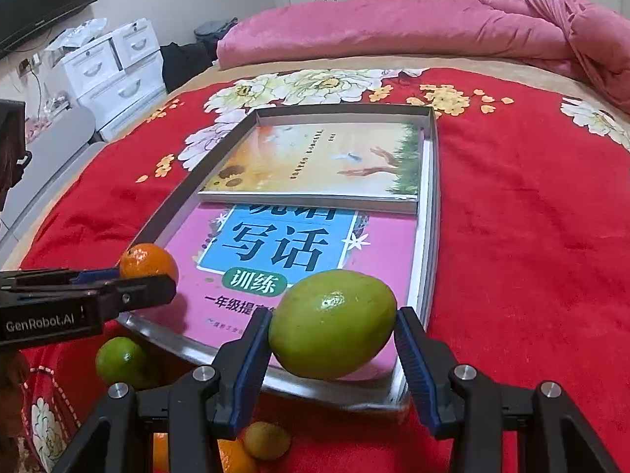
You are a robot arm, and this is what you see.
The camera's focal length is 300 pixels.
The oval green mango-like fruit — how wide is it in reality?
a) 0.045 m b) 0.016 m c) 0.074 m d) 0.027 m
a) 0.045 m
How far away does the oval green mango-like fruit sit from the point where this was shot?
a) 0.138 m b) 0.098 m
b) 0.098 m
